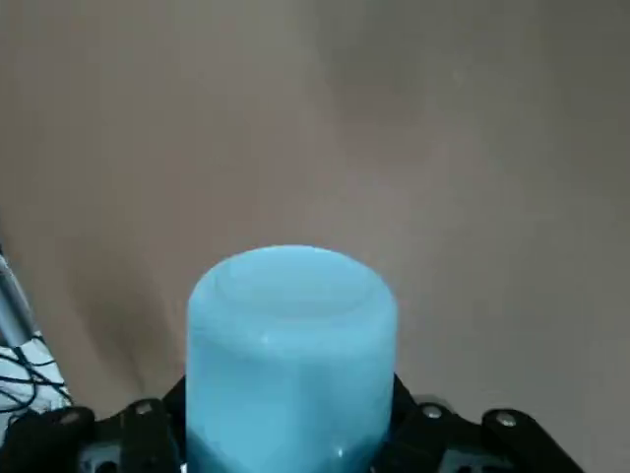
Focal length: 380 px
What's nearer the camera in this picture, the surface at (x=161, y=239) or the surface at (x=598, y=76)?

surface at (x=598, y=76)

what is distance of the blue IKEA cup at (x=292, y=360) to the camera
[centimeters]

7.9

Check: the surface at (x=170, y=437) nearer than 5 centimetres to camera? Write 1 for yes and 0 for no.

0

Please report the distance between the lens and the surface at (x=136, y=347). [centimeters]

47.0

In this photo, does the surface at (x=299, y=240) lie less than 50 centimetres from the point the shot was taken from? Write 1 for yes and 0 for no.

1

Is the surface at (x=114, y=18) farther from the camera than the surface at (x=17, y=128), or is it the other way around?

surface at (x=17, y=128)

